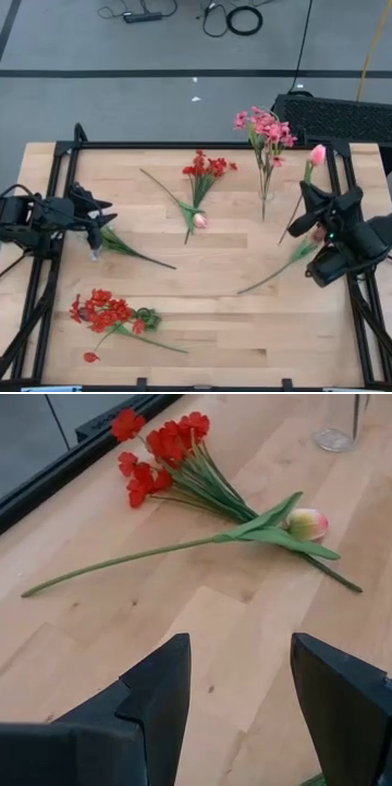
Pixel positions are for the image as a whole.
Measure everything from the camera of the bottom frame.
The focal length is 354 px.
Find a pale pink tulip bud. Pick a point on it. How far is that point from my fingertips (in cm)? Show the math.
Where the fingertips would meet: pixel (240, 655), depth ≈ 11.0 cm
Pale pink tulip bud: pixel (308, 525), depth ≈ 33.2 cm
Forward = object depth - fingertip depth = 33.2 - 11.0 = 22.2 cm
Right of the fingertips ≈ 8.5 cm
Down from the fingertips ≈ -8.3 cm
Distance = √(forward² + right² + down²) = √(22.2² + 8.5² + (-8.3)²) = 25.2 cm
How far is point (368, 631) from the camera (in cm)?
29.6
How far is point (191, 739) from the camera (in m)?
0.244
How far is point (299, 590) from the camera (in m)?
0.320
